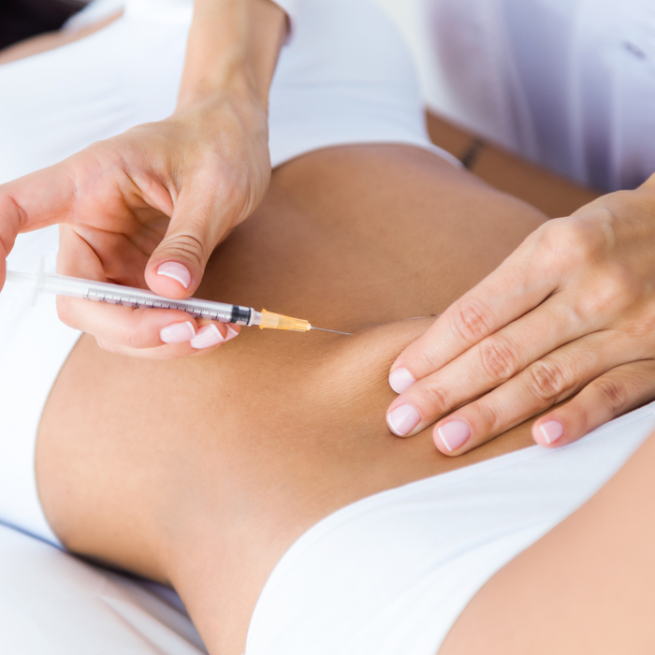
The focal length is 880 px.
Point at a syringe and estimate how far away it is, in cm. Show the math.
Pixel: (155, 300)
Edge pixels: (7, 275), (335, 331)
Size in pixels = sqrt((335 - 7)**2 + (331 - 275)**2) = 333 px
Real size ~ 11.8 cm
Depth = focal length * real size / size in pixels = 880 * 11.8 / 333 = 31.2 cm
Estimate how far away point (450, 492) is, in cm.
28.1
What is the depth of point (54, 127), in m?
0.382
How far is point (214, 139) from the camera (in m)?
0.347
